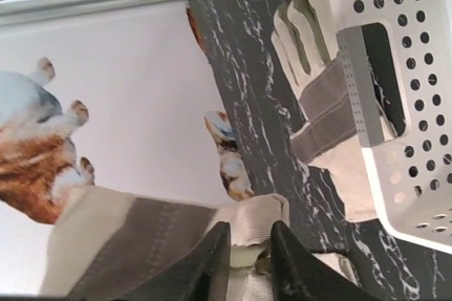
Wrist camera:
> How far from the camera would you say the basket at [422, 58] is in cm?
28.5 cm
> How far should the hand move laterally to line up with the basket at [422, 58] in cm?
11.6 cm to the right
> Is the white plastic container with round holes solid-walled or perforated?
Its wall is perforated with many round holes.
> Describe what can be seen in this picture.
A black gripper holds a banded cloth over a dark marbled surface, with more cloth and a white perforated basket nearby, and a white area with orange-brown and white shapes to the left.
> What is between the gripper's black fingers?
The gripper is holding a pale cloth with a wide grey-brown band.
